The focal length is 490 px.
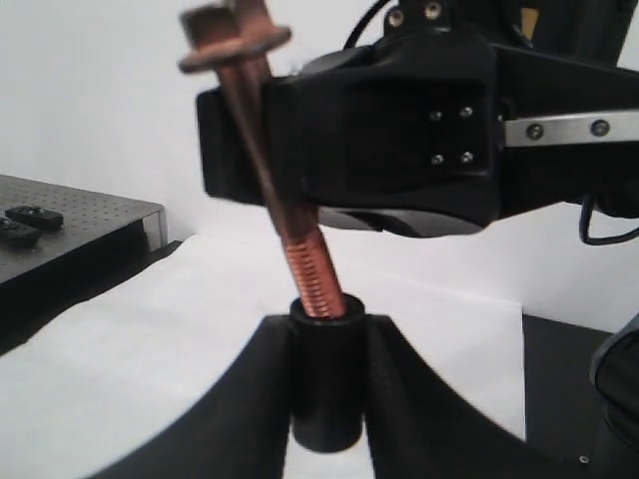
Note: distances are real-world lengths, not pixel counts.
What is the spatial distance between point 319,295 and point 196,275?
0.72 meters

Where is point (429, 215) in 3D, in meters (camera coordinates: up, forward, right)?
(0.001, 0.130, 0.029)

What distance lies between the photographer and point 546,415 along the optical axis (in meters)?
0.54

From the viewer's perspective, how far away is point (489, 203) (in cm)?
13.0

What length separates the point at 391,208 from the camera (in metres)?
0.13

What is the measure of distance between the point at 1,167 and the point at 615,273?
114.1cm

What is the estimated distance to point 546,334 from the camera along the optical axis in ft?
2.25

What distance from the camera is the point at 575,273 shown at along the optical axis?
0.69 m

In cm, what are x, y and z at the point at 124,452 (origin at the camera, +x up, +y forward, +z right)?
(-22.2, 47.0, -18.5)

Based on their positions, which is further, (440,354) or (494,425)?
(440,354)

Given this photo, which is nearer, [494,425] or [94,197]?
[494,425]

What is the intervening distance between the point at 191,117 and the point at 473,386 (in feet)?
1.95

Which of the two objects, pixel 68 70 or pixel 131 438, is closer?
pixel 131 438

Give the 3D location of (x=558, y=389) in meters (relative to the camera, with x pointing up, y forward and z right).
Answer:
(-0.199, 0.577, 0.276)

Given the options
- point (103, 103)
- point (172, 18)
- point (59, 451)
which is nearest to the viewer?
point (59, 451)

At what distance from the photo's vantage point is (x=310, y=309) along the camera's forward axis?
106mm

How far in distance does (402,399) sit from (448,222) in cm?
6.6

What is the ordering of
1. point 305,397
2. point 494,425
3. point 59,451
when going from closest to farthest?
point 494,425 < point 305,397 < point 59,451

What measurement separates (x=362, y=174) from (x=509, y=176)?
0.04 m

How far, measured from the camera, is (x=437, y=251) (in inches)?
29.74

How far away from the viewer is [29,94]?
93.9 centimetres

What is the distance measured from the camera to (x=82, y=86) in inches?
34.99

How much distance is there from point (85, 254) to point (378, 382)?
30.25 inches
